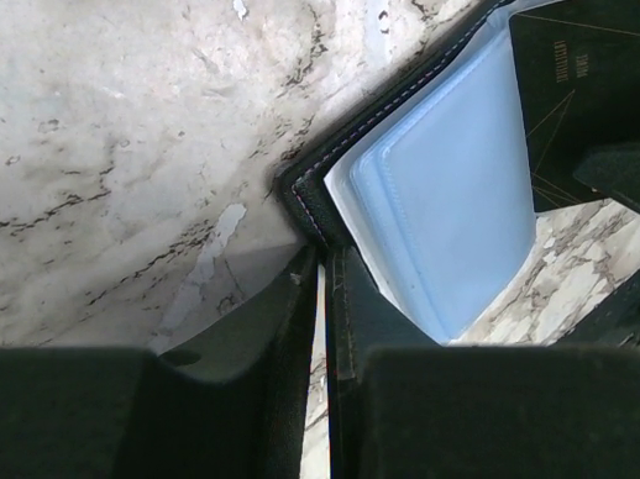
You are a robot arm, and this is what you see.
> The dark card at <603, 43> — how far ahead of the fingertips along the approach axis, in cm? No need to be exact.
About 6cm, forward only.
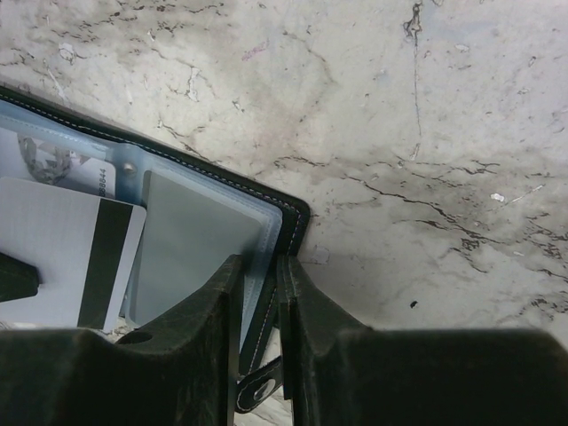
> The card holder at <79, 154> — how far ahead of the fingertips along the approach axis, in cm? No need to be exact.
About 4cm, forward only.
